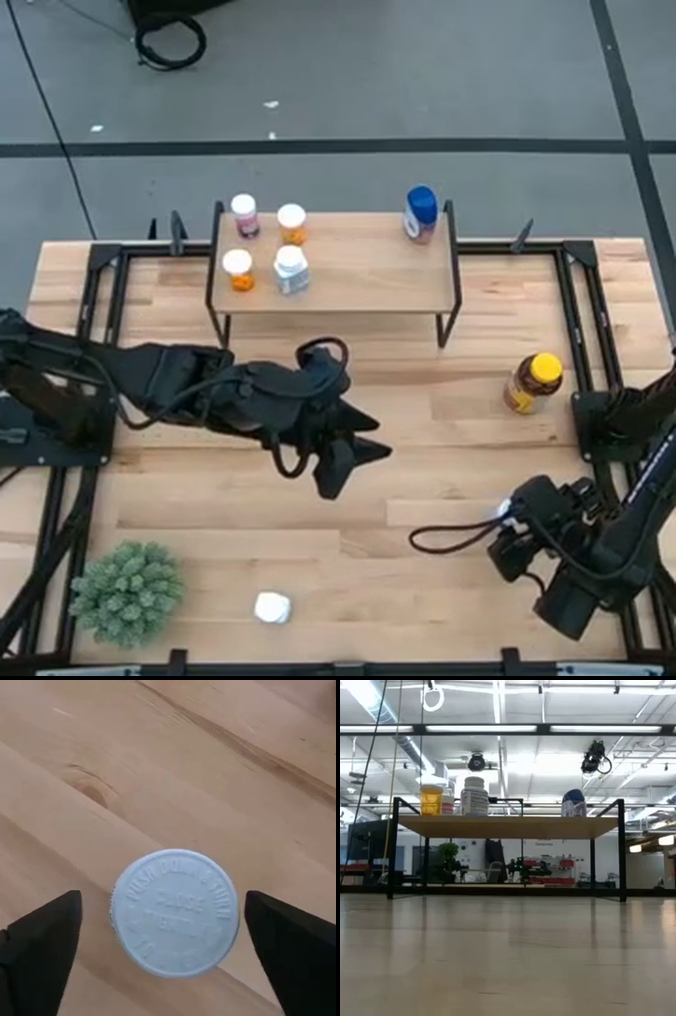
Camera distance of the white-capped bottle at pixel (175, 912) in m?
0.100
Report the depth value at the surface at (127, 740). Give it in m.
0.210
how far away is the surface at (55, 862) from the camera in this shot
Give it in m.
0.191
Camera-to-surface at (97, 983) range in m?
0.182
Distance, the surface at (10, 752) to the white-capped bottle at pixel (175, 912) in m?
0.173
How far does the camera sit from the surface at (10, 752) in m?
0.200
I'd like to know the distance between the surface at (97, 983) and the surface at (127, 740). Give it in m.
0.162
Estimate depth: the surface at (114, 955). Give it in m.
0.186
